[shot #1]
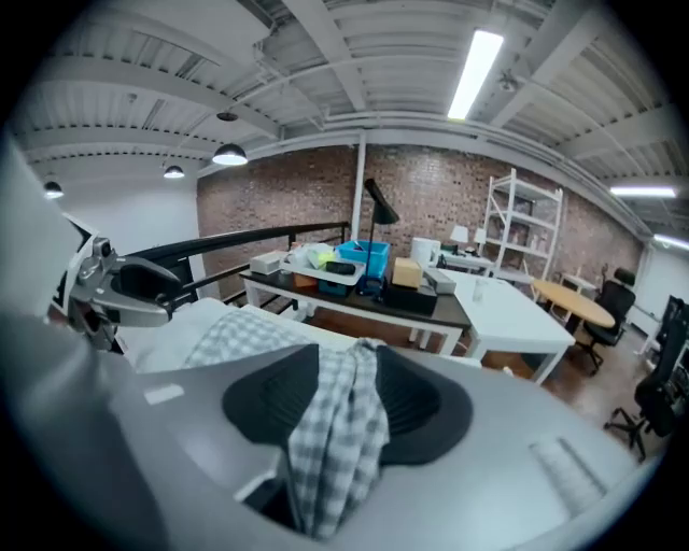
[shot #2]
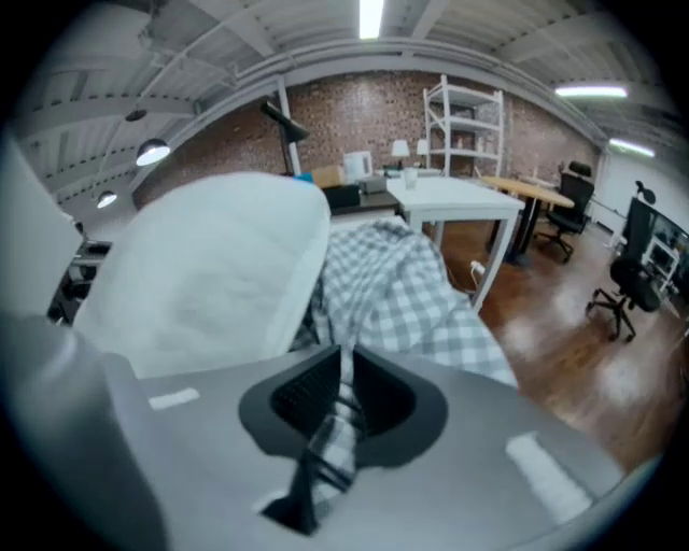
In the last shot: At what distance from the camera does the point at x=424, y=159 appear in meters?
2.17 m
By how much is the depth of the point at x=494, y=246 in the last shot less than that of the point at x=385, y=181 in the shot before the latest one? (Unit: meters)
1.80 m
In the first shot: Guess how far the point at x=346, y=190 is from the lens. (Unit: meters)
2.72 m
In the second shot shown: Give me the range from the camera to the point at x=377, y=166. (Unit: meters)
2.37 m
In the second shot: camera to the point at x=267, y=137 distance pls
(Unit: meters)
2.13 m
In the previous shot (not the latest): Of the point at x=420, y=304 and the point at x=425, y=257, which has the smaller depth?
The point at x=420, y=304
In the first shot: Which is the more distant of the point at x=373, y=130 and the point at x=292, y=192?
The point at x=292, y=192
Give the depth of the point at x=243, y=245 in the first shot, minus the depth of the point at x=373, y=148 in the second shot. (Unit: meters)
1.71 m
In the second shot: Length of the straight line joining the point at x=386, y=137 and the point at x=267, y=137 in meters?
1.97 m
